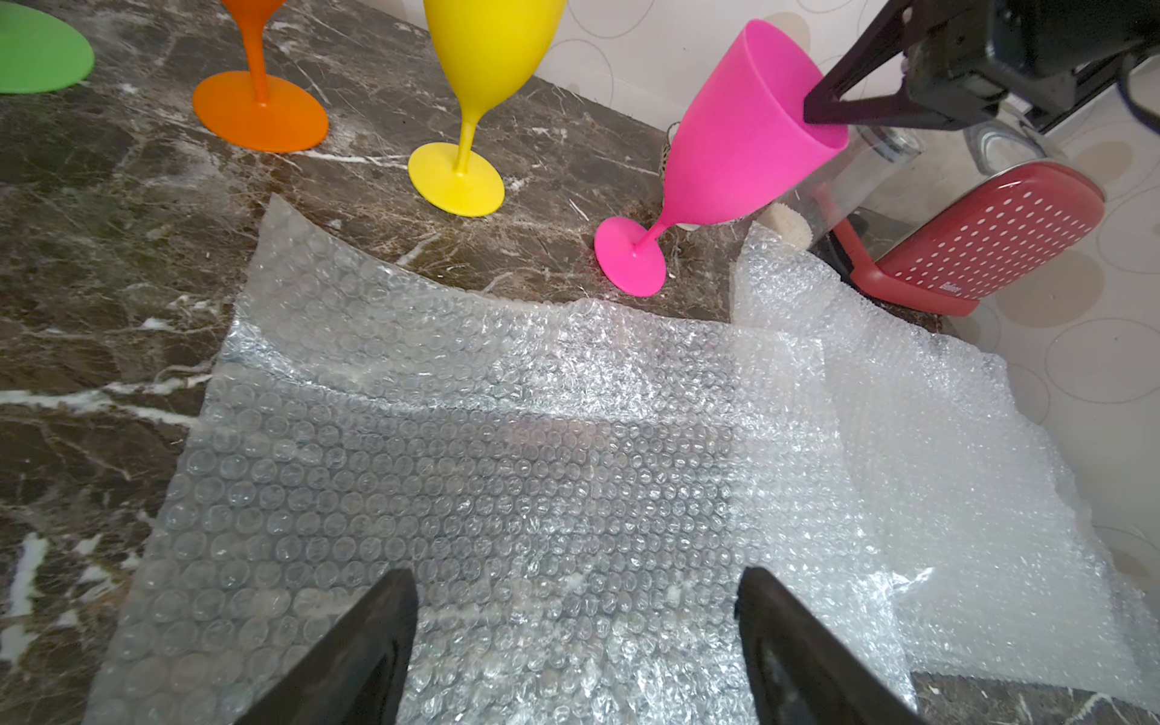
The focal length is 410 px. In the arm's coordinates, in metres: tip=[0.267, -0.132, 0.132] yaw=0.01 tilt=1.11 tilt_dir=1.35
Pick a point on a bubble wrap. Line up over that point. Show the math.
Bubble wrap: pixel (502, 470)
Spot straight below the gripper: (464, 622)
Offset right in the image ≈ 0.011 m
Offset up in the image ≈ 0.069 m
Image right, in the arm's axes = (cos(yaw), sin(yaw)) = (cos(0.01), sin(0.01)) = (1.000, 0.010)
Image up, in the arm's axes = (-sin(yaw), cos(yaw)) = (-0.010, 1.000)
Move = offset right × image right + offset up × image up = 0.011 × (1.000, 0.010) + 0.069 × (-0.010, 1.000) = (0.010, 0.069) m
New position = tip + move = (0.267, -0.132) + (0.010, 0.069) = (0.277, -0.063) m
Distance to move = √(0.010² + 0.069²) = 0.070 m
Already lined up (within 0.02 m)? 0.070 ≥ 0.02, so no
